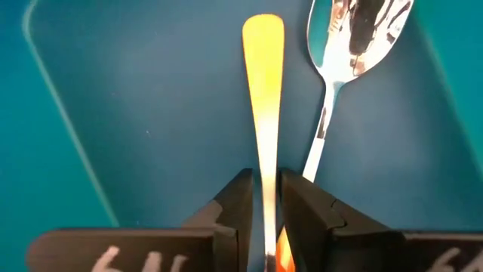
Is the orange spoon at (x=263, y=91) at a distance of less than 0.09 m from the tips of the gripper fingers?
Yes
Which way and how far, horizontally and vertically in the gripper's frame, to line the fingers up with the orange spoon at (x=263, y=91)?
Left by 0.002 m; up by 0.037 m
